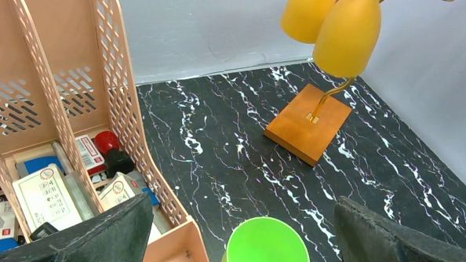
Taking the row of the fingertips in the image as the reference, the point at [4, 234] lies below it.
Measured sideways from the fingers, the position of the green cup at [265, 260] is 1 in to the right.
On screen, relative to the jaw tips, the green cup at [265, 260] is lower.
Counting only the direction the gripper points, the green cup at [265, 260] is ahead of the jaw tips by 2 in.
